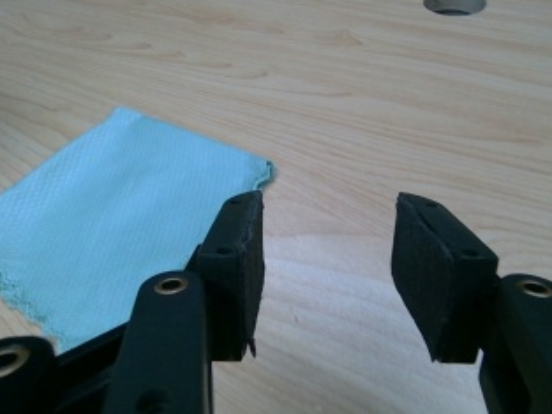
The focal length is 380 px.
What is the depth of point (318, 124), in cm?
23.5
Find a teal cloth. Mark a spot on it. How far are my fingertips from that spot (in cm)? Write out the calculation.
Where the fingertips would meet: at (327, 233), depth: about 11.2 cm
Teal cloth: at (99, 224), depth: about 20.1 cm
Ahead = object depth - fingertip depth = 20.1 - 11.2 = 8.9 cm
Right of the fingertips: about -11.3 cm
Down from the fingertips: about 0.1 cm
Distance = sqrt(ahead^2 + right^2 + down^2) = sqrt(8.9^2 + (-11.3)^2 + 0.1^2) = 14.4 cm
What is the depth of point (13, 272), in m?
0.19
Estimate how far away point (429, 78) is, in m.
0.25
